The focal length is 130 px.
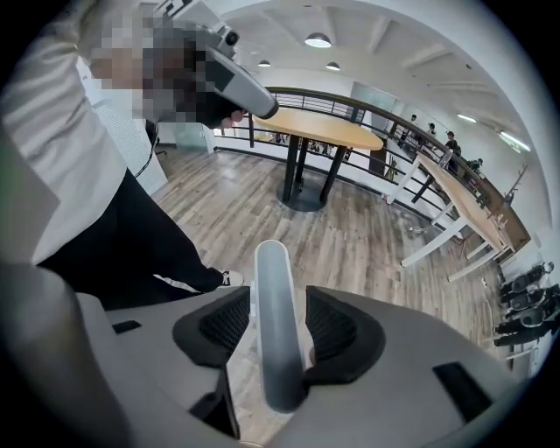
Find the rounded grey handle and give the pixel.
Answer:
[274, 350]

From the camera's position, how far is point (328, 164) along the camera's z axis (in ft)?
5.847

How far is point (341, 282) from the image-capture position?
2.843 feet

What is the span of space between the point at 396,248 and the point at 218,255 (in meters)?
1.649

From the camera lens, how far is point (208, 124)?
0.134m

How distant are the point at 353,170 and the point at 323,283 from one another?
1.631 m

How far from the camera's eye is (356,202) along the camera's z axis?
55.32 inches

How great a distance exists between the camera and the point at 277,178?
1590 millimetres

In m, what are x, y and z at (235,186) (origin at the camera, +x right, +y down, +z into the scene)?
(-0.491, -0.410, 1.452)

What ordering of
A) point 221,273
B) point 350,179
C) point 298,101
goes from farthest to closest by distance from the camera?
point 298,101 > point 350,179 > point 221,273

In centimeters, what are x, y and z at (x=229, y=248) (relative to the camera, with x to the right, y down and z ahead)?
(-38.3, 20.0, 99.1)

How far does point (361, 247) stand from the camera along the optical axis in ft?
3.455

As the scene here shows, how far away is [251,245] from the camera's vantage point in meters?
1.017

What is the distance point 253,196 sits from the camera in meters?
1.362

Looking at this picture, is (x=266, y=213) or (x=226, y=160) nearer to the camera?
(x=266, y=213)

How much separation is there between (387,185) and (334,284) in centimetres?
166.2

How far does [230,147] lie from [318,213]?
1.864 m

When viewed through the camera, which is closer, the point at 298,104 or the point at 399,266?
the point at 399,266
